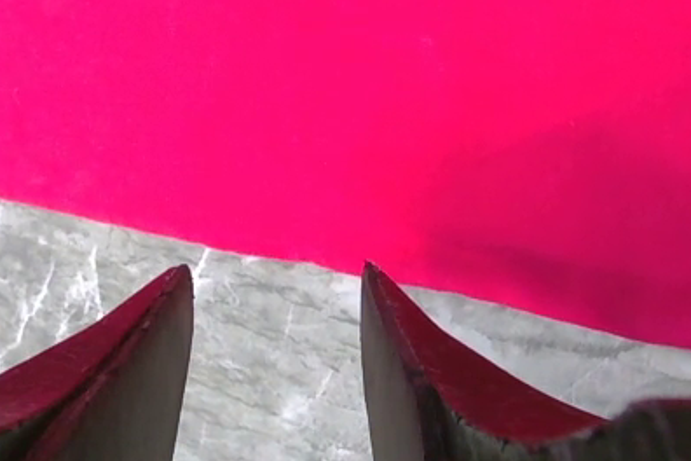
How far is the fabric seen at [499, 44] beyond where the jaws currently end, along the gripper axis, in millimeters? I'd say 40 millimeters.
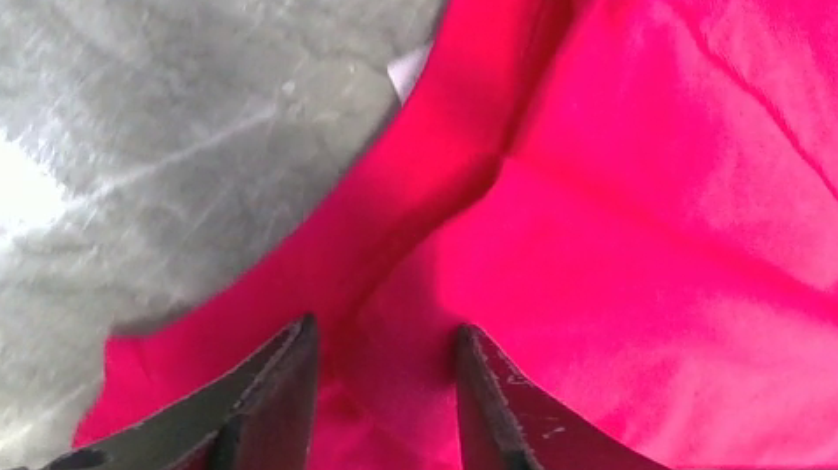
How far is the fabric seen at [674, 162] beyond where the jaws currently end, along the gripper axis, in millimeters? I'd say 40 millimeters.
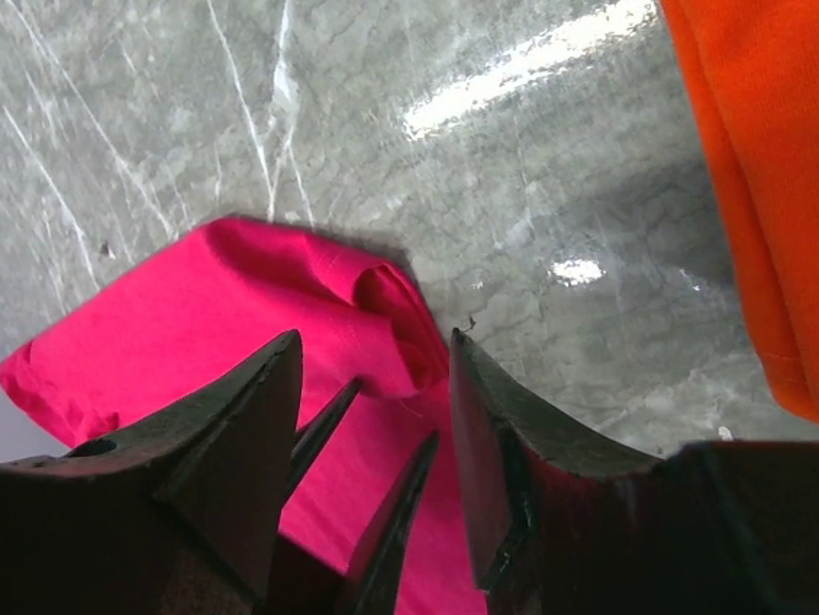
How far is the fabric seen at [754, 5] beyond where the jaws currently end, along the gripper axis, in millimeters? I'd say 10 millimeters.
